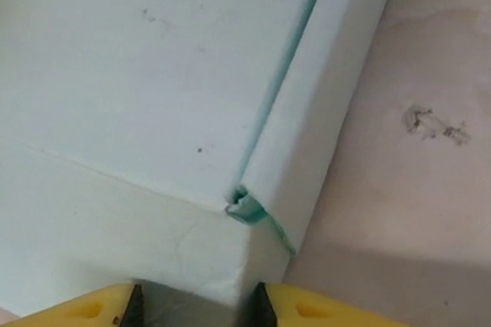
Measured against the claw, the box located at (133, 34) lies left.
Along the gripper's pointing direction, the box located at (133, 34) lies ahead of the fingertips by 2.7 centimeters.
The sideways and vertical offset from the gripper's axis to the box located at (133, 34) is 1.3 centimeters to the left and 4.4 centimeters up.
